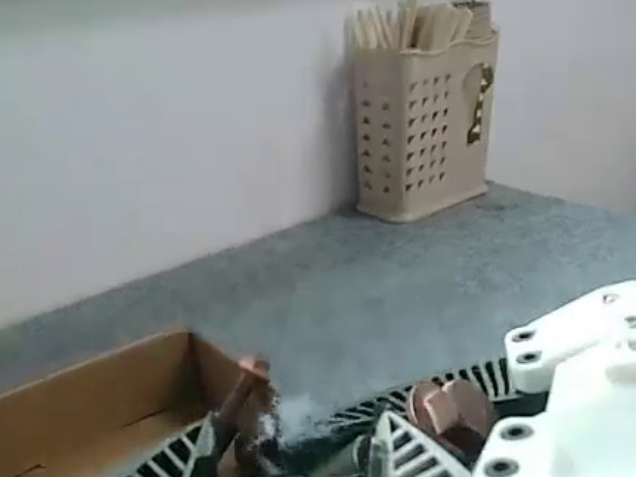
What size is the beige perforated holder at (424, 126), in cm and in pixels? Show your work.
Actual size ~ 17.9 cm
Opposite edges: (425, 52), (431, 211)
Apparent size = sqrt((431 - 425)**2 + (211 - 52)**2) = 159 px
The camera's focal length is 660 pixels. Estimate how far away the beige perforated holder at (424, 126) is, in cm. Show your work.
Distance from the camera = focal length * actual size / apparent size = 660 * 17.9 / 159 = 74.3 cm
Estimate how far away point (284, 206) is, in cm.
75.6
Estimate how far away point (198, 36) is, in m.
0.626
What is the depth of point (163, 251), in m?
0.689
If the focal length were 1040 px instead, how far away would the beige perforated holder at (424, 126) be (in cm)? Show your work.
Distance from the camera = focal length * actual size / apparent size = 1040 * 17.9 / 159 = 117.1 cm
